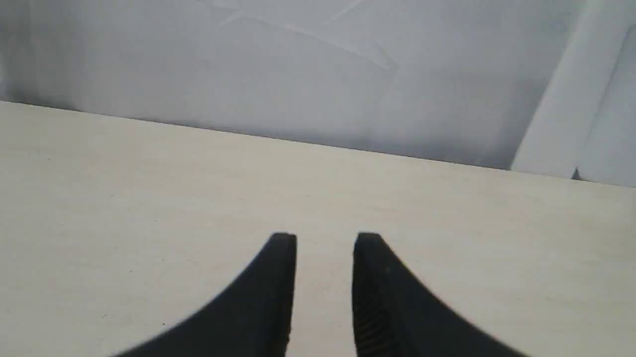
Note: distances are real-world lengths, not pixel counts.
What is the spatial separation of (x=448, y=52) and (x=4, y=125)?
0.63 m

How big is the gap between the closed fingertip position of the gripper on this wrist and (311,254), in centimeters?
33.4

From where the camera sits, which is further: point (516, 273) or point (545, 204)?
point (545, 204)

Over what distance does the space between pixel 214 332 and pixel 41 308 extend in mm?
352

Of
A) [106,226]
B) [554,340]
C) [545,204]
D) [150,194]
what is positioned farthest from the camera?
[545,204]

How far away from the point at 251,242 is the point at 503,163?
1.481 ft

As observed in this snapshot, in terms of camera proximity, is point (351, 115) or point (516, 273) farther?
point (351, 115)

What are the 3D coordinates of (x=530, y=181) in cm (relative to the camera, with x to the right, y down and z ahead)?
(32.4, 2.1, 68.1)

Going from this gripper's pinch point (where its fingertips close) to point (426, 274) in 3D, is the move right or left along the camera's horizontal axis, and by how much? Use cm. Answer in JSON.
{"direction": "right", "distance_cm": 10.5}

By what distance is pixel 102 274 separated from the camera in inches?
15.28

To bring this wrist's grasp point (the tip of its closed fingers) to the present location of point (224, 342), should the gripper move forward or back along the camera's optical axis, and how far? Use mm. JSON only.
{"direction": "back", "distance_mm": 56}

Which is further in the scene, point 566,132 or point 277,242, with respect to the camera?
point 566,132

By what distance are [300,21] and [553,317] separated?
47.2 centimetres

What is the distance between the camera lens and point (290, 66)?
0.66m

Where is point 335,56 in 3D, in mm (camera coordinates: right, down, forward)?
(24, -162, 648)

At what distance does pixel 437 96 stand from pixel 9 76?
653 mm

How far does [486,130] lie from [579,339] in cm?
36.4

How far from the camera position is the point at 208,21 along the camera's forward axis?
631mm

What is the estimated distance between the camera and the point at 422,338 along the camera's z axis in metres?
0.07

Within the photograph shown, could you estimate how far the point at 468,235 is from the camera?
0.52 metres

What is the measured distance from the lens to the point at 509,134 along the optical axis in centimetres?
68.7

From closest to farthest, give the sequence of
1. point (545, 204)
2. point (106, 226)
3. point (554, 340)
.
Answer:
point (554, 340) → point (106, 226) → point (545, 204)

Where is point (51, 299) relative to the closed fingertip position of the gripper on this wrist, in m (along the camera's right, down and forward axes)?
(-0.215, 0.079, 0.235)

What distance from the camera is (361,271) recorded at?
0.340 feet

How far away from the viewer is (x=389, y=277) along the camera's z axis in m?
0.09

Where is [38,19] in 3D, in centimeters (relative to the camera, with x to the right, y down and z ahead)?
(-40.0, -21.2, 63.7)

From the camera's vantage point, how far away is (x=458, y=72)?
64.8 centimetres
